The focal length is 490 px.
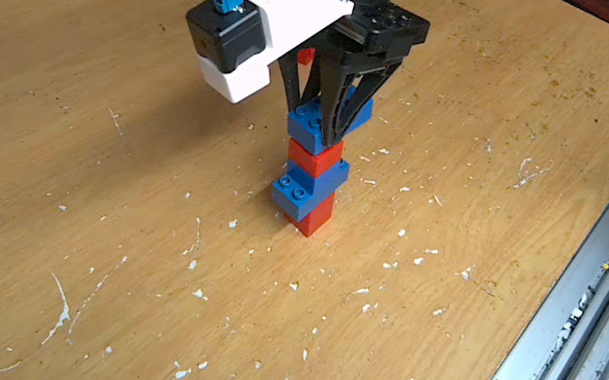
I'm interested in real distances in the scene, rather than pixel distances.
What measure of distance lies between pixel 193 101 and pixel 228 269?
0.648 feet

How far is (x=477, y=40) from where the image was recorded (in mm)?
646

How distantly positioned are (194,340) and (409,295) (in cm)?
17.5

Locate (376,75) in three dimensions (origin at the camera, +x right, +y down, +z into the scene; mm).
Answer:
(50, -74, 325)

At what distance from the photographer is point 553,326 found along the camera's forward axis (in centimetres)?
41.5

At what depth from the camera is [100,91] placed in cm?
52.2

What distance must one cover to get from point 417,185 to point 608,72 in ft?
1.175

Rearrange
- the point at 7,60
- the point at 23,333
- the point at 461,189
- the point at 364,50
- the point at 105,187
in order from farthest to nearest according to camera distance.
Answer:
1. the point at 7,60
2. the point at 461,189
3. the point at 105,187
4. the point at 23,333
5. the point at 364,50

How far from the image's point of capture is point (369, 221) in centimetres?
45.6

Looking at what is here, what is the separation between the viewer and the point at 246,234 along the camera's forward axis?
43.5 centimetres

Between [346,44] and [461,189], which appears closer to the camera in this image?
[346,44]

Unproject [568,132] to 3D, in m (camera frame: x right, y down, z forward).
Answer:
(0.307, -0.064, 0.555)

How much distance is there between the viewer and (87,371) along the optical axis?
36.0cm

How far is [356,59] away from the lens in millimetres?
300

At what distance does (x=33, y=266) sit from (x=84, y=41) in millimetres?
283

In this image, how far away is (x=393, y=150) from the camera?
0.511 metres

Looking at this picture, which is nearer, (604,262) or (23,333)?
(23,333)

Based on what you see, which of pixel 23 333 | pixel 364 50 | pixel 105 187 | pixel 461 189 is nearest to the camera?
pixel 364 50

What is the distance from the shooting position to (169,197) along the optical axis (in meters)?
0.451

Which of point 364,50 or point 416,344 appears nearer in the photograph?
point 364,50

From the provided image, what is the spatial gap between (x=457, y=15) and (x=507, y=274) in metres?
0.392

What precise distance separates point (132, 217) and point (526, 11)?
618mm

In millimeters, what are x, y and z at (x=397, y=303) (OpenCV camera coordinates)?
(77, 86, 411)
